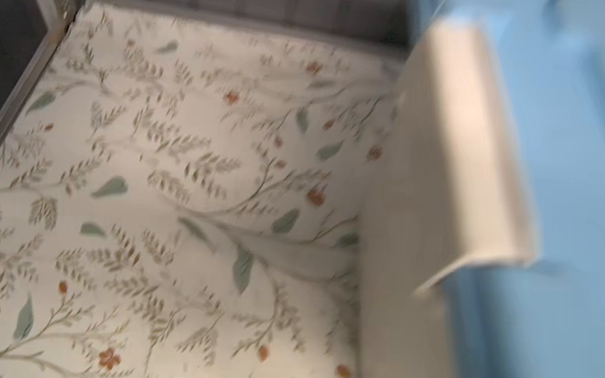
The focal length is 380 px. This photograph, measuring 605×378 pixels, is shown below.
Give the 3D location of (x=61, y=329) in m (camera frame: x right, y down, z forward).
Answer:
(-0.170, 0.092, 0.236)

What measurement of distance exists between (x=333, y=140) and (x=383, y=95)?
0.077 metres

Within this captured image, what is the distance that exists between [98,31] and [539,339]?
0.445 m

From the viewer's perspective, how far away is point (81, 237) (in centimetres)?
27.6

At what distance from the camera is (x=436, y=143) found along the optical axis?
0.148 metres

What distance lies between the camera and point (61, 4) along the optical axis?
1.438 ft

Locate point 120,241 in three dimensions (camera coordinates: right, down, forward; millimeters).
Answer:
(-144, 38, 280)

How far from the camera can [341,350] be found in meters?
0.272

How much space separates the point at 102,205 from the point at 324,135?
0.206 metres

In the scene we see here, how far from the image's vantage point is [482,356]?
0.359 ft

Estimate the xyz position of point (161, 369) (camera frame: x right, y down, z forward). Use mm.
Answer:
(-96, 115, 238)

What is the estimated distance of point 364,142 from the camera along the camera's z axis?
38.1 cm

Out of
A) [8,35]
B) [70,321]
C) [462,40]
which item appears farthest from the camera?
[8,35]

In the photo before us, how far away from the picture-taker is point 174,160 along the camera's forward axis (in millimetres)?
331

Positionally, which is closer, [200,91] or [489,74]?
[489,74]

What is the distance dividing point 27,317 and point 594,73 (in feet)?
1.079

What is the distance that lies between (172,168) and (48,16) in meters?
0.278

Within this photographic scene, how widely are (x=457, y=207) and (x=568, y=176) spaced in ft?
0.126

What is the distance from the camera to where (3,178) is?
28.8 cm

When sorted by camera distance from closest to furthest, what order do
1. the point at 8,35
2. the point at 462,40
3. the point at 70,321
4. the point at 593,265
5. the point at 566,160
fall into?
the point at 593,265
the point at 566,160
the point at 462,40
the point at 70,321
the point at 8,35

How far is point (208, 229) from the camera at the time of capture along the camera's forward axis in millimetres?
302

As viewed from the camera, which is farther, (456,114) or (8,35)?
(8,35)

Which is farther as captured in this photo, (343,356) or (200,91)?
(200,91)
